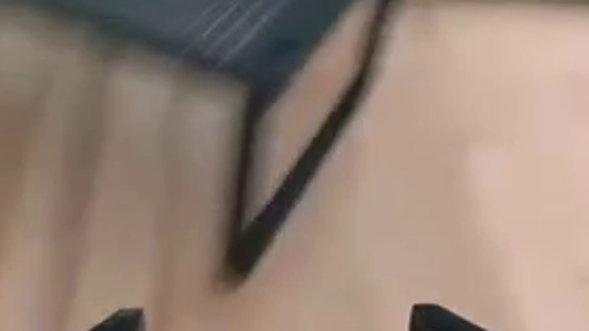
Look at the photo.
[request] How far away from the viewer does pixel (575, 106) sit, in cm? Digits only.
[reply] 54
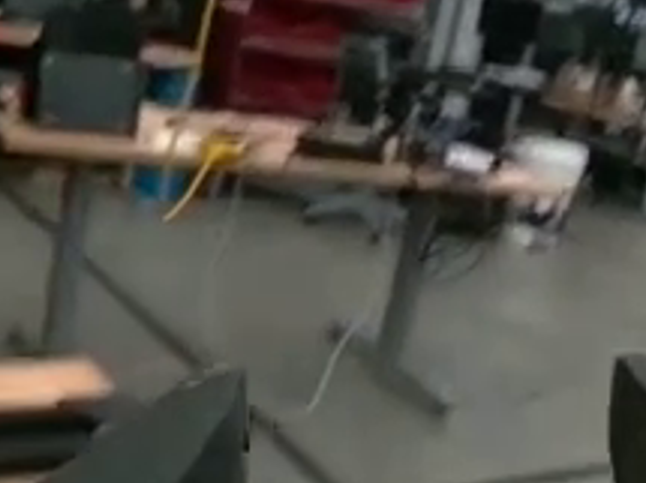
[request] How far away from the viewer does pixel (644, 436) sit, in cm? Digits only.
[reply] 9
